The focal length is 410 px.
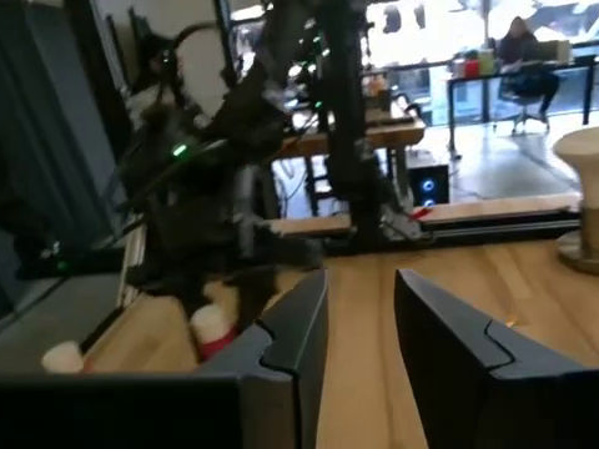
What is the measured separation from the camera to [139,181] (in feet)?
1.218

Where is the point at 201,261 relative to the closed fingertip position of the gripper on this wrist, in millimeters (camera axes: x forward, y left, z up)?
(271, 108, -16)

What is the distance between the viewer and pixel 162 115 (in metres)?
0.378

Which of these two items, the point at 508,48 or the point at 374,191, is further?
the point at 508,48

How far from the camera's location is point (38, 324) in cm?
228.6

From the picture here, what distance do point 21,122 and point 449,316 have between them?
323.4 cm

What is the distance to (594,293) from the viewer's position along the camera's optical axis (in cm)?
46.0

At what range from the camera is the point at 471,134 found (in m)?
4.081

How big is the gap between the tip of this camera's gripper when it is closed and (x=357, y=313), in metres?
0.420

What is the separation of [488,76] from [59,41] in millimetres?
3623

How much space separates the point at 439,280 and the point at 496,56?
12.915 ft

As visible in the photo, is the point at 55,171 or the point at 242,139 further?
the point at 55,171

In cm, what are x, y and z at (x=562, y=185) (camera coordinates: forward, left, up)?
(278.3, -190.8, 28.6)

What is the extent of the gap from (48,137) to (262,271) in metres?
3.056

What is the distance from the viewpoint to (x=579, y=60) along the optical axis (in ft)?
11.968

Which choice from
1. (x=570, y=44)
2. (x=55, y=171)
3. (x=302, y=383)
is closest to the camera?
(x=302, y=383)

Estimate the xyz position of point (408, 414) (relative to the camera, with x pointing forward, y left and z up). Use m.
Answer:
(0.357, -0.098, -0.171)

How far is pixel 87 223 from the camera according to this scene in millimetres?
3166

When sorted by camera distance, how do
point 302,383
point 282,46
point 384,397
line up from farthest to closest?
1. point 282,46
2. point 384,397
3. point 302,383

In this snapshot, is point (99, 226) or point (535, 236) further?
point (99, 226)

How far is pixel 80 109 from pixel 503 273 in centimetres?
333.1

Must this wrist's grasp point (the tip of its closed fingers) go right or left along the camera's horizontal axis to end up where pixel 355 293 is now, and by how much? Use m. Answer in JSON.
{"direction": "right", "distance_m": 0.058}

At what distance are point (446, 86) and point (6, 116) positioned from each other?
11.822ft

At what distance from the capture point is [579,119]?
3834mm

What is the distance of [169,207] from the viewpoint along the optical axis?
0.362m

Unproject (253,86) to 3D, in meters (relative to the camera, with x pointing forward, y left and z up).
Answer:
(0.440, 0.048, 0.149)

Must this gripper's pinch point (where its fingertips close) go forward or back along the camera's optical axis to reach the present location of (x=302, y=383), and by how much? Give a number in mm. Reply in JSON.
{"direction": "back", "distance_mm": 42}
